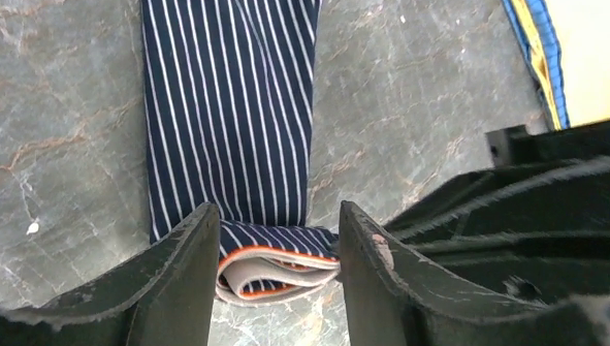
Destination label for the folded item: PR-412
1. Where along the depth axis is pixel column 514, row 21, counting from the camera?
Depth: 42.3 centimetres.
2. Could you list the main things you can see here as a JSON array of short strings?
["navy and white striped fabric item", "grey speckled surface", "two black gripper fingers", "black robot or gripper part", "yellow and cream item with a blue edge"]
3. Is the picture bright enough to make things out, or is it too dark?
Bright enough to see clearly
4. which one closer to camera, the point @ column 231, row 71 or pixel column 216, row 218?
Pixel column 216, row 218 is closest.
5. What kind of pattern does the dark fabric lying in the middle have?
It has thin white stripes on a navy background.
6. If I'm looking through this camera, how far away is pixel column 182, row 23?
Its depth is about 21.0 centimetres.
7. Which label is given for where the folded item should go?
The folded item should go to the place labelled PR-412.
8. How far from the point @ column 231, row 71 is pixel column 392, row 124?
They're about 13.5 centimetres apart.
